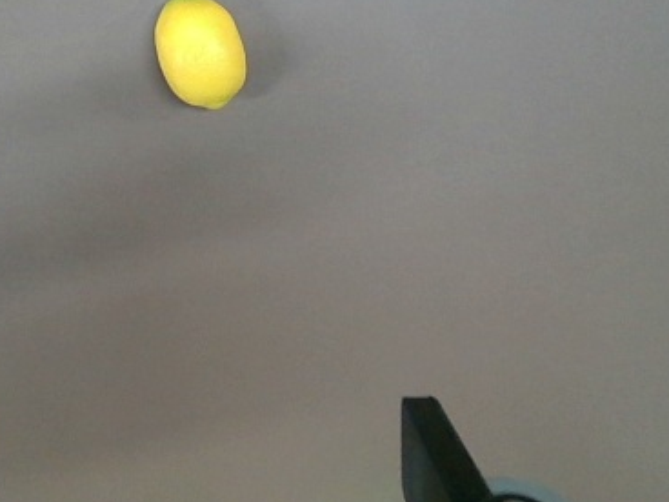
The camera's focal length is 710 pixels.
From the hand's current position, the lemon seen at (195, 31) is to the left.
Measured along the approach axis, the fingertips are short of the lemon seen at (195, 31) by 342mm.
